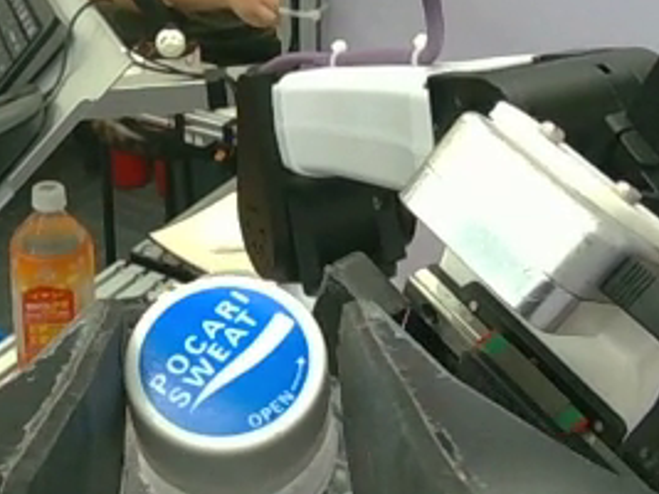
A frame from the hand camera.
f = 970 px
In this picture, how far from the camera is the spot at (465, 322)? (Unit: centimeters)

23.7 centimeters

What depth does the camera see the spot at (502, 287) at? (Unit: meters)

0.185 meters

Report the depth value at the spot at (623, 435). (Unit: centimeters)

22.0 centimeters

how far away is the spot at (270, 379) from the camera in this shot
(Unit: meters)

0.132 meters

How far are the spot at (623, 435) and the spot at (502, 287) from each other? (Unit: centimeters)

5.8 centimeters

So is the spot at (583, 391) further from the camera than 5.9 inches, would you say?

yes

